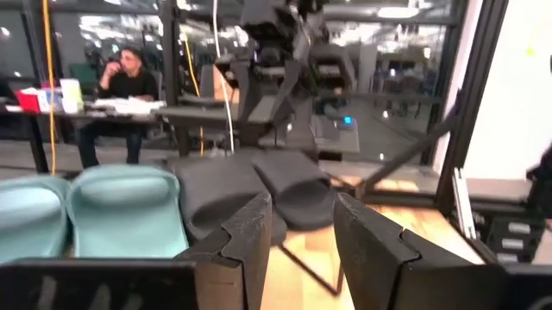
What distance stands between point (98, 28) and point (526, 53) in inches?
176.41

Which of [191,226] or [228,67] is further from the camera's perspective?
[228,67]

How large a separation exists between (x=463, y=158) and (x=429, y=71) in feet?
10.165

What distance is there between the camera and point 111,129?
2.387m

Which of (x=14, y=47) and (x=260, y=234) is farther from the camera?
(x=14, y=47)

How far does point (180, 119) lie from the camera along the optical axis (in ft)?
3.534

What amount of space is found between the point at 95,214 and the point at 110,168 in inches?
1.90

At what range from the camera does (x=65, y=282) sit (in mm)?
35

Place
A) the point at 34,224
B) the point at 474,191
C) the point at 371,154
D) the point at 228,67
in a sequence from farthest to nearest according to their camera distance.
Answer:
the point at 371,154 → the point at 474,191 → the point at 228,67 → the point at 34,224

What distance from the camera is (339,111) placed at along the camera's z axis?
345.7cm

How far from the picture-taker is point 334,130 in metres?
1.227

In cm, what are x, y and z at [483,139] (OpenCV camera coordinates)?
(210.6, -18.4, 284.2)

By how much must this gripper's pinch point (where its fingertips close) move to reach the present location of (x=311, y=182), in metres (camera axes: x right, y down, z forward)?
(0.028, 0.009, 0.215)

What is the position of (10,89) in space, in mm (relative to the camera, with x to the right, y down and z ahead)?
(-3279, -832, 3387)

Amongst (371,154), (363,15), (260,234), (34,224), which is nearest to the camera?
(260,234)

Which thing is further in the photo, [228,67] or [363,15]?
[363,15]

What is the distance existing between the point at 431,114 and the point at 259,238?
383.7cm

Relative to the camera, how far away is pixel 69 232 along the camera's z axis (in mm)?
254

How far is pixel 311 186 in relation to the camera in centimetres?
32.7

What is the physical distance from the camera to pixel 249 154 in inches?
13.95

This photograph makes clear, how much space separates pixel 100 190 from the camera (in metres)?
0.291

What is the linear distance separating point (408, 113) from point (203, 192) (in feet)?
11.764

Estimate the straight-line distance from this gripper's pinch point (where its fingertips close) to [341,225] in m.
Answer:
0.020

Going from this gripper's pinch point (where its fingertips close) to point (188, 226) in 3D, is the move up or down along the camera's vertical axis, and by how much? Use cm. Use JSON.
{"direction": "down", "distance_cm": 4.5}

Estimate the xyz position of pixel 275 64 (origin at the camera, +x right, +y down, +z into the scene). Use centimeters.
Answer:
(-0.4, -12.6, 37.4)

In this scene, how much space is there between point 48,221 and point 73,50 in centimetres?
402.8

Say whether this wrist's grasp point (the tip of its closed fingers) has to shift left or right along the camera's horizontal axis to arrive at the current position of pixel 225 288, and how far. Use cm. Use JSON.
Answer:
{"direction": "left", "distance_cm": 1.9}
